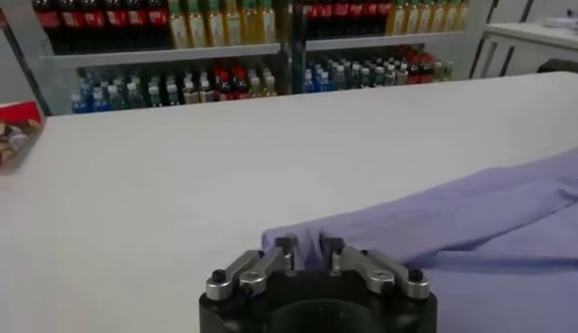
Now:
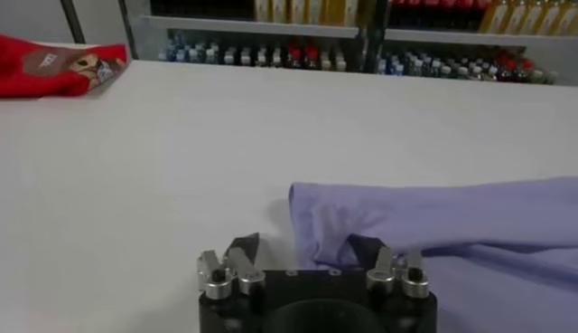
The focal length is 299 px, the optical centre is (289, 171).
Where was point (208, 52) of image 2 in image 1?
[129, 86]
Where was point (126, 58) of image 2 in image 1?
[40, 116]
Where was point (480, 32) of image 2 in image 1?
[386, 34]
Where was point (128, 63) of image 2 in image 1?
[44, 122]
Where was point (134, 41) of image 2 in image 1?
[37, 84]
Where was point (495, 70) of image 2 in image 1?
[405, 65]
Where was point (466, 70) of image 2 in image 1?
[382, 69]
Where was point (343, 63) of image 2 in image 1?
[272, 78]
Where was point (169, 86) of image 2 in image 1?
[101, 141]
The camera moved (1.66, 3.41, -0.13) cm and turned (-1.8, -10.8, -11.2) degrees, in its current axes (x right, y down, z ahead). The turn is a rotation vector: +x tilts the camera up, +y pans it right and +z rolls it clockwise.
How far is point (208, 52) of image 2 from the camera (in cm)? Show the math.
Same point in image 1: (129, 86)
Lens distortion: small
Corrected for the turn = (129, 86) rotated by (1.8, 10.8, 11.2) degrees = (213, 60)
Shift in y = 60 − 52 = 8 px, too small to triangulate
Depth by eye ≈ 129.1 cm
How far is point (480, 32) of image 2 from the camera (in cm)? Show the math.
Same point in image 1: (386, 34)
Lens distortion: small
Corrected for the turn = (386, 34) rotated by (1.8, 10.8, 11.2) degrees = (485, 39)
Shift in y = 39 − 32 = 7 px, too small to triangulate
Depth by eye ≈ 126.0 cm
